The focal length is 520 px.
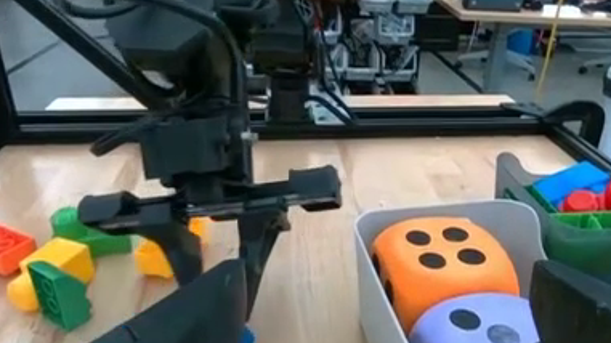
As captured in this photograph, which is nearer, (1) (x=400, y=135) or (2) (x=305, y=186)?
(2) (x=305, y=186)

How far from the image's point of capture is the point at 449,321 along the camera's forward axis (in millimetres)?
262

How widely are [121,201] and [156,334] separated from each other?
30.4 cm

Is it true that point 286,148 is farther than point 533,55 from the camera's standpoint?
No

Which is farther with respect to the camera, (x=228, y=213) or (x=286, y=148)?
(x=286, y=148)

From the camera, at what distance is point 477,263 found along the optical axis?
309 mm

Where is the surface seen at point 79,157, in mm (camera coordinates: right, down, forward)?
(-271, -16, 646)

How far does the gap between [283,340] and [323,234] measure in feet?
0.462

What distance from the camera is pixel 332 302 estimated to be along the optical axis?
1.327 ft

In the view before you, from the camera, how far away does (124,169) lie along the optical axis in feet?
2.032

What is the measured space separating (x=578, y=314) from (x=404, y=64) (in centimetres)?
235.3

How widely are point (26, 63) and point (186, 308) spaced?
4.070m

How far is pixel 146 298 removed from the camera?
0.411 meters

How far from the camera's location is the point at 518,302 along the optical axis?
10.86 inches

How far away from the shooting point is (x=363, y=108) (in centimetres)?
76.2

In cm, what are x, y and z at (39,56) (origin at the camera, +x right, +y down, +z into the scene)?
(-184.7, -79.7, 377.4)

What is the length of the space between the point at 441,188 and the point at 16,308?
0.419m

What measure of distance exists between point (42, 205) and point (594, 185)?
0.532m

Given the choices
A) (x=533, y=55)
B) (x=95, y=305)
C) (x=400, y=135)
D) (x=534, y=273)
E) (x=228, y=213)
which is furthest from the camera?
(x=533, y=55)

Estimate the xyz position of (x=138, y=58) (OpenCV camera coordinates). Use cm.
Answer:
(-9.1, -6.2, 29.4)

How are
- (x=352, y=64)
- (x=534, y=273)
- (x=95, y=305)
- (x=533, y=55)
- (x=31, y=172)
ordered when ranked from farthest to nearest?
(x=533, y=55), (x=352, y=64), (x=31, y=172), (x=95, y=305), (x=534, y=273)

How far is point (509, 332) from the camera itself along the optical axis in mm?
253

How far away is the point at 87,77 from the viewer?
133.12 inches
